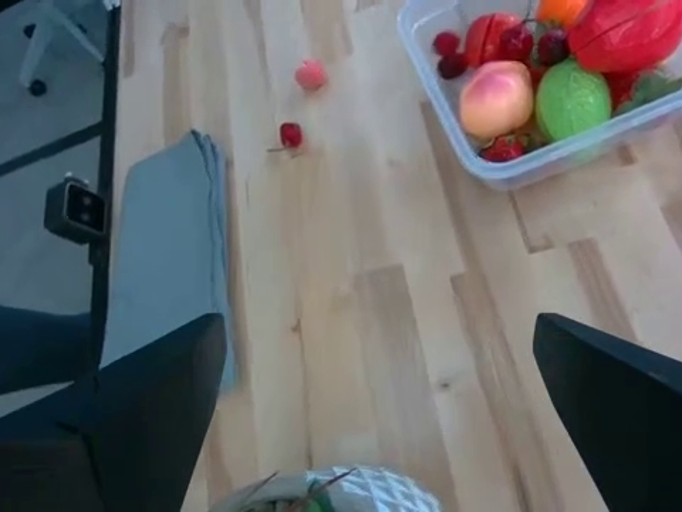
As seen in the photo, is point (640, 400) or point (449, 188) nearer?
point (640, 400)

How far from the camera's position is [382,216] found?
36.5 cm

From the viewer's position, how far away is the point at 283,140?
1.346ft

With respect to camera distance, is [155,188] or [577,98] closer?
[577,98]

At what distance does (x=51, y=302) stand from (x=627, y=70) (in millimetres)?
1838

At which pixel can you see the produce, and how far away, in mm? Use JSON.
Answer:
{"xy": [573, 97], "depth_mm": 293}

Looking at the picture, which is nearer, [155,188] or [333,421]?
[333,421]

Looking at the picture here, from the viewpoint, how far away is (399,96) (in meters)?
0.398

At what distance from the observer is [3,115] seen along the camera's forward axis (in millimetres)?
2141

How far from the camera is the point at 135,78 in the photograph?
523mm

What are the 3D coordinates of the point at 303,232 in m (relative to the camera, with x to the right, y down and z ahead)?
(-0.031, -0.019, 0.384)

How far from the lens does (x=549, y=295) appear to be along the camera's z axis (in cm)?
30.5

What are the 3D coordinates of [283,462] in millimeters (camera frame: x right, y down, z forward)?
(-40, 145, 327)

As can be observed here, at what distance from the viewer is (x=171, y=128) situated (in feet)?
1.564

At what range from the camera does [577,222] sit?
0.315 metres

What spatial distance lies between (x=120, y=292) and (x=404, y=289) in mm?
257

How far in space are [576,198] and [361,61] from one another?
0.744ft

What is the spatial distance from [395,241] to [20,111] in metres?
2.387
